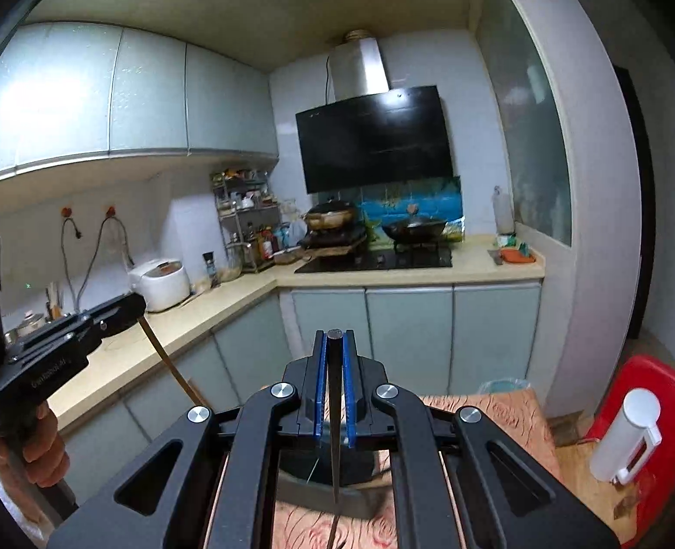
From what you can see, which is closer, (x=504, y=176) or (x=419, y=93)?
(x=419, y=93)

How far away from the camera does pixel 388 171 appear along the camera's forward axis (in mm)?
1345

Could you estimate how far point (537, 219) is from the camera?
87.7cm

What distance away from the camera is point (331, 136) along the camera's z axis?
1379 mm

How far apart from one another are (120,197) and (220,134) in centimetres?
64.3

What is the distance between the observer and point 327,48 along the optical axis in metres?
1.26

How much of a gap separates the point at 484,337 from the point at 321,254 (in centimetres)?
82.7

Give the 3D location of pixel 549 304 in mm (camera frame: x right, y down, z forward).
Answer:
(785, 109, 753)

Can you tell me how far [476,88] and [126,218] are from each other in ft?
6.79

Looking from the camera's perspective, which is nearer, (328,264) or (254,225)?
(328,264)

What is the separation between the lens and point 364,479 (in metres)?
0.25

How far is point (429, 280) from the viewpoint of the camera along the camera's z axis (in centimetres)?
100.5

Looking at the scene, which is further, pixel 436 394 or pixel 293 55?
pixel 293 55

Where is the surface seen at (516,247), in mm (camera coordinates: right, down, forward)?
(871, -132, 1083)

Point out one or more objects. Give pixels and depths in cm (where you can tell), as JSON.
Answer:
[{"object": "table", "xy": [489, 407], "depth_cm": 43.3}, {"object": "red chair", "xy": [654, 380]}, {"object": "dark chopstick", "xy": [335, 424]}]

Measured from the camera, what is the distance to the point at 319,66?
4.408 ft

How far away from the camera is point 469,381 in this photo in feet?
3.49

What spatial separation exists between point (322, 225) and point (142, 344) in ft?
3.15
